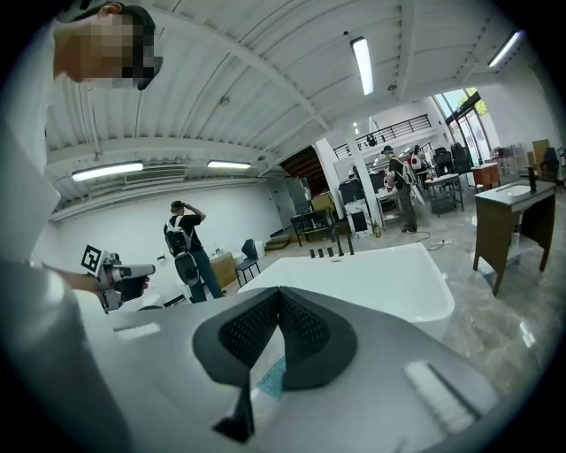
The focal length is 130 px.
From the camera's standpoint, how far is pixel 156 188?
2315mm

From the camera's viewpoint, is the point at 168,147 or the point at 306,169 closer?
the point at 168,147

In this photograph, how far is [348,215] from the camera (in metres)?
2.821

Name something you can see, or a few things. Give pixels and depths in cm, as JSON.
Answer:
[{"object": "tub", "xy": [381, 276], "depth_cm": 72.3}]

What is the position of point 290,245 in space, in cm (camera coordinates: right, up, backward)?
(35.6, -71.0, -432.0)

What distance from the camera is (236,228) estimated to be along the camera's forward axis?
4.375 meters

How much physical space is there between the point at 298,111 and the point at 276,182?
12.224 feet

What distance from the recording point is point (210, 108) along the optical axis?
4.905 feet

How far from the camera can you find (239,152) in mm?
2846

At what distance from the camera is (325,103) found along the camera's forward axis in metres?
2.078

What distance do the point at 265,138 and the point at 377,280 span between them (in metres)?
3.439

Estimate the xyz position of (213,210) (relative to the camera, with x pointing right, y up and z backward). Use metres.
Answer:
(-2.033, 0.420, -3.883)

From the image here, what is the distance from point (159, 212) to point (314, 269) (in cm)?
372.4

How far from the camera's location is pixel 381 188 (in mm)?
2729

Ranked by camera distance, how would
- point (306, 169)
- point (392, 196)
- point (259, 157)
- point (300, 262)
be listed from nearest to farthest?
point (300, 262) → point (392, 196) → point (259, 157) → point (306, 169)

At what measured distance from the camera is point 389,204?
2.886m

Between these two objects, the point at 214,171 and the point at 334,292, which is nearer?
the point at 334,292

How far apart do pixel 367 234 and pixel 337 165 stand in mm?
2977
